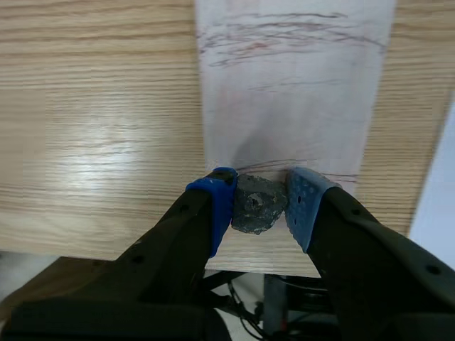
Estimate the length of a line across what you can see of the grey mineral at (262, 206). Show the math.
True size ≈ 2.3 cm
Edges: (234, 201), (284, 210)
Apparent size = √((284 - 234)² + (210 - 201)²) = 51 px
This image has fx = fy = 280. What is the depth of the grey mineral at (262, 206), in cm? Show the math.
Depth = focal length · true size / apparent size = 280 · 2.3 / 51 = 12.6 cm
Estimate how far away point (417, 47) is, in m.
0.096
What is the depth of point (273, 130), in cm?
10.6
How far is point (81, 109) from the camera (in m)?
0.127
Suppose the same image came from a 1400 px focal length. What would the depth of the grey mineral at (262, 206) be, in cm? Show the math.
Depth = focal length · true size / apparent size = 1400 · 2.3 / 51 = 63.1 cm
